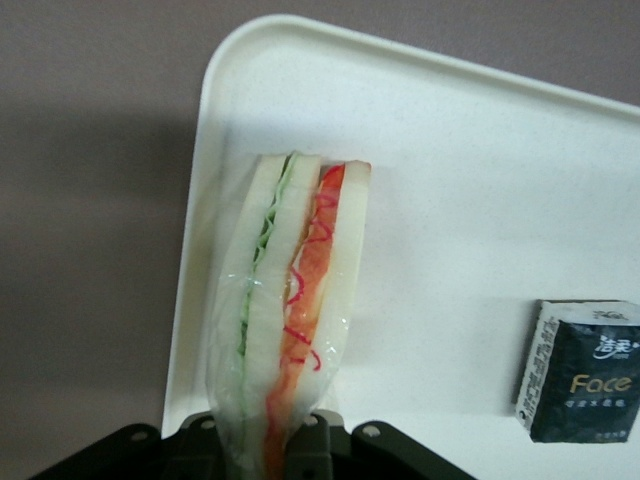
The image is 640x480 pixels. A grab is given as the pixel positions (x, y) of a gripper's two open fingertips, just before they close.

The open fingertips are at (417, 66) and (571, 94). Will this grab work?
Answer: No

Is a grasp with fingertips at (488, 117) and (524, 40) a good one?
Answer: Yes

